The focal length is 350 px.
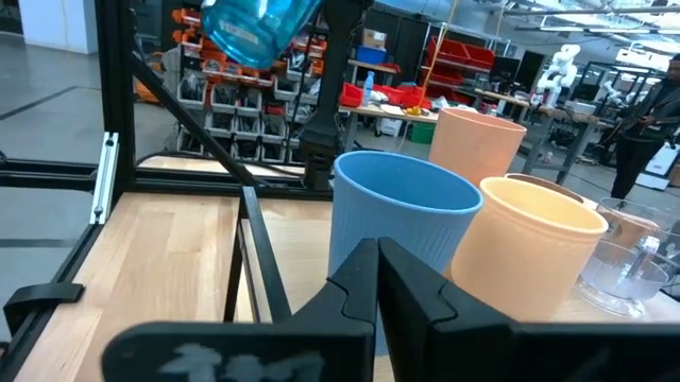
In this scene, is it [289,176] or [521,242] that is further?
[289,176]

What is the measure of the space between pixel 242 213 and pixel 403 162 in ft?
0.510

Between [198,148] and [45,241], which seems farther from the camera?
[198,148]

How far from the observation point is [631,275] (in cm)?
28.1

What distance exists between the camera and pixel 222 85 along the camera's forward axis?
7.010 feet

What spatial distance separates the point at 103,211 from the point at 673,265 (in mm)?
677

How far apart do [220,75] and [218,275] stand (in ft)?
6.299

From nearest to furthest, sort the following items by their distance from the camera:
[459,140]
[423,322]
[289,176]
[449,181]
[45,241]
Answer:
[423,322] < [449,181] < [459,140] < [289,176] < [45,241]

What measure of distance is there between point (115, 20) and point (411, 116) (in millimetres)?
2192

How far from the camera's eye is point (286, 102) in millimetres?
2262

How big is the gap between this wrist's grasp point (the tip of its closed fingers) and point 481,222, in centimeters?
15.9

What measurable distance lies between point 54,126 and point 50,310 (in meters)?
3.415

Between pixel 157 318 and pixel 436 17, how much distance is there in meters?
5.365

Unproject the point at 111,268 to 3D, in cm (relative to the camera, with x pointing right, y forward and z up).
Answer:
(-29.1, 42.9, -9.6)

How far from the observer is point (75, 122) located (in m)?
3.080

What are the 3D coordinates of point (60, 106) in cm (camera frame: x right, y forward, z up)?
(-280.6, 337.3, 86.4)

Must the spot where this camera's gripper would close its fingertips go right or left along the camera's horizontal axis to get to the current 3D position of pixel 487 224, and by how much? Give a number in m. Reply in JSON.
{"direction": "right", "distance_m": 0.090}

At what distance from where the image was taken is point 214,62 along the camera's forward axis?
2.112 m

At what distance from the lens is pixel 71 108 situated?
11.167ft

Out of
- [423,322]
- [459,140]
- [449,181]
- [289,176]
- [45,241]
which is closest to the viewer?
[423,322]

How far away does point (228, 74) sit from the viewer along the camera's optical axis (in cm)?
209.0

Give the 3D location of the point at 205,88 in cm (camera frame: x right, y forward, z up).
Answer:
(-82.9, 207.8, 63.9)

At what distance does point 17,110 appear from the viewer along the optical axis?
305.3 centimetres

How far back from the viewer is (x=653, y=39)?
431.2 cm

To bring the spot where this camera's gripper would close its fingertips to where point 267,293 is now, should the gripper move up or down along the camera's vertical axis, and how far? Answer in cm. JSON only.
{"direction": "down", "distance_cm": 3.7}

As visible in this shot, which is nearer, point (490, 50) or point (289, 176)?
point (289, 176)

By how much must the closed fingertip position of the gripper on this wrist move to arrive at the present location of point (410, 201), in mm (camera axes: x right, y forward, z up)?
(34, 109, 13)
